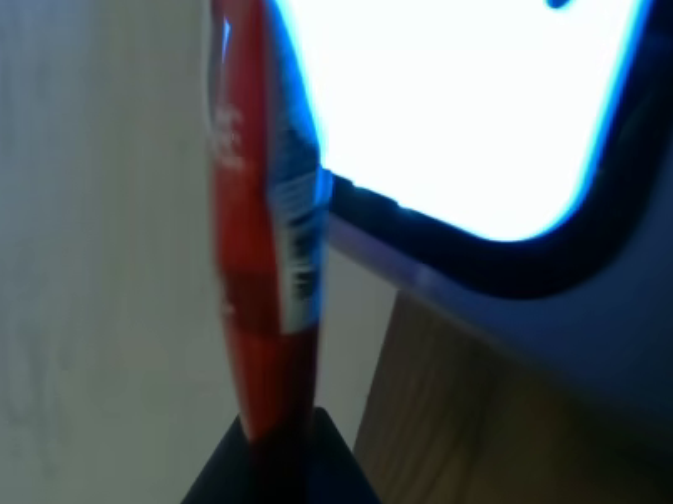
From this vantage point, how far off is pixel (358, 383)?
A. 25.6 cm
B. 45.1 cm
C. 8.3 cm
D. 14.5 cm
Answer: A
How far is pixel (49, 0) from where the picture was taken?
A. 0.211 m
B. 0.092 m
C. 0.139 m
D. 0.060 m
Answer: C
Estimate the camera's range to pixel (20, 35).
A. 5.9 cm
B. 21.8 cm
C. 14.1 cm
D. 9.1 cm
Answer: C
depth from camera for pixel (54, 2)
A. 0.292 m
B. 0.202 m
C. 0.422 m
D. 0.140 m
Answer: D
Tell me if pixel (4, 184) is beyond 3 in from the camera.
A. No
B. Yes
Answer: B
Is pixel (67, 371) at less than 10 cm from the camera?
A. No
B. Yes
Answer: A
